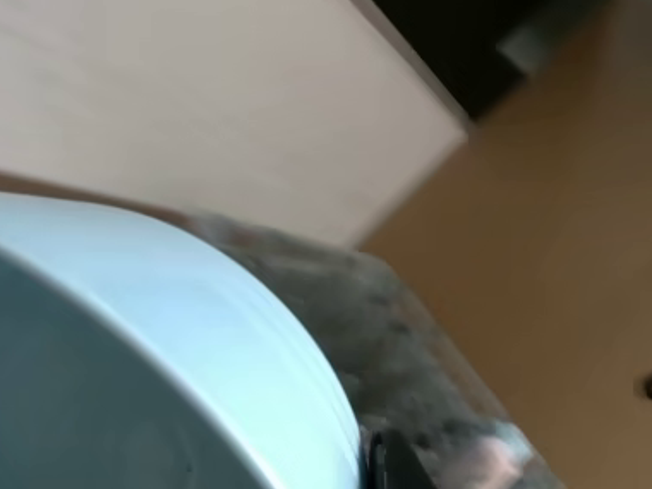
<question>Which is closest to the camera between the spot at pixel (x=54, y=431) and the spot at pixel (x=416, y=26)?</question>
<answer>the spot at pixel (x=54, y=431)</answer>
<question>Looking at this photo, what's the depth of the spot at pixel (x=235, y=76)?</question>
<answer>roughly 0.66 metres</answer>
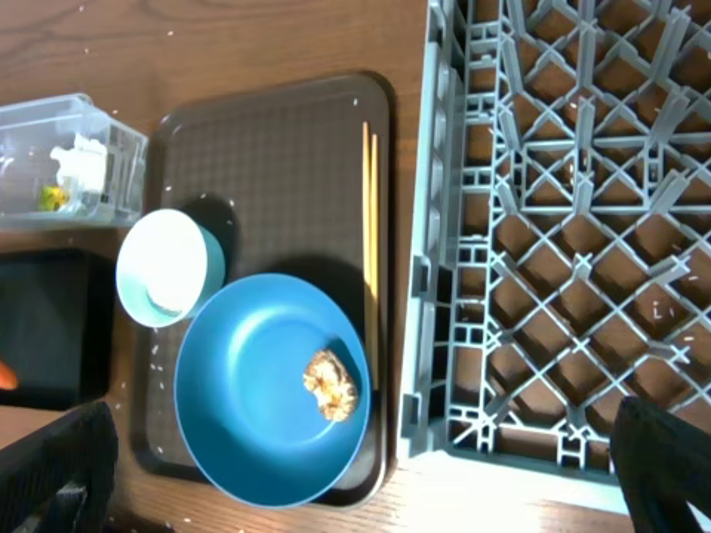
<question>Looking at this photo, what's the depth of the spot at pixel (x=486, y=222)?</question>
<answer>roughly 0.41 metres</answer>
